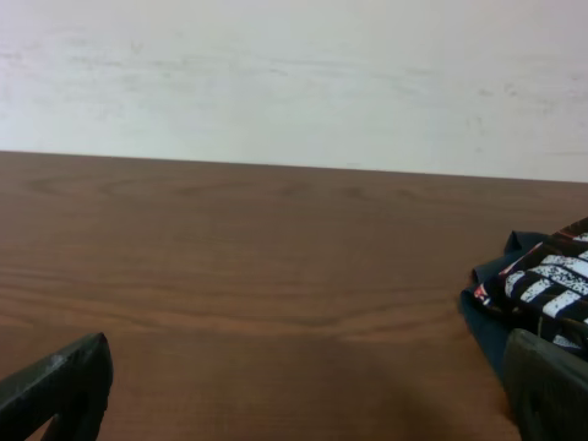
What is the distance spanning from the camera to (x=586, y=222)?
31.3cm

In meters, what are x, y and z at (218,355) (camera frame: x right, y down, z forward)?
(-0.058, 0.104, 0.309)

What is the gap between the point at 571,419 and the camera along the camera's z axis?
6.9cm

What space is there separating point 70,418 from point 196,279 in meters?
0.303

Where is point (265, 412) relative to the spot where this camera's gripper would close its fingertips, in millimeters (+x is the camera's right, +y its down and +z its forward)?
(-22, 95, 175)

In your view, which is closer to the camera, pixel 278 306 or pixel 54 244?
pixel 278 306

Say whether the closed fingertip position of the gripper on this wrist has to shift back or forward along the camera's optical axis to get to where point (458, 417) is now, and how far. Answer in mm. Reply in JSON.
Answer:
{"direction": "forward", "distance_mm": 176}

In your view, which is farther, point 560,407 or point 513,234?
point 513,234

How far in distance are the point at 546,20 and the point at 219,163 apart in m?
0.500

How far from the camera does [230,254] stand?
0.425m

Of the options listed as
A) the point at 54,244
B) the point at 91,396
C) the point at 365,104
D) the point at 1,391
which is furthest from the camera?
the point at 365,104

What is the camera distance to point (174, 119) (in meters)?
0.598

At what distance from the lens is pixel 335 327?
0.339 m

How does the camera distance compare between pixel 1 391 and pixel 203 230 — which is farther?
pixel 203 230

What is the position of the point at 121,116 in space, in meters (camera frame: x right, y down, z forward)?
(-0.257, -0.155, 0.599)

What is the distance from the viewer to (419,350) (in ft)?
1.049

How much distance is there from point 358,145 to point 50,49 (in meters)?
0.457

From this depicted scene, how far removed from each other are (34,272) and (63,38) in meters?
0.347

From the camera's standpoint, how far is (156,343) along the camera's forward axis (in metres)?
0.316

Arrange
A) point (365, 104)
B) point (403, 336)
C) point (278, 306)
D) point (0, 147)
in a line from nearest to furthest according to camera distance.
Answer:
point (403, 336) < point (278, 306) < point (365, 104) < point (0, 147)

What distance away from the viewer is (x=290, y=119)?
0.594 metres

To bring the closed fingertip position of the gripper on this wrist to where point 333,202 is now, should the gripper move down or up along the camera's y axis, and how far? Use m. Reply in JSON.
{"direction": "up", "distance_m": 0.058}

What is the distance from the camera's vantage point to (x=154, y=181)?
0.562m

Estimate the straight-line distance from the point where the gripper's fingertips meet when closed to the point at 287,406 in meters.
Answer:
0.202

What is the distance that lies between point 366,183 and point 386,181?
3.2 centimetres

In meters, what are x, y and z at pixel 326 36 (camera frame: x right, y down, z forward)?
(0.044, -0.250, 0.534)
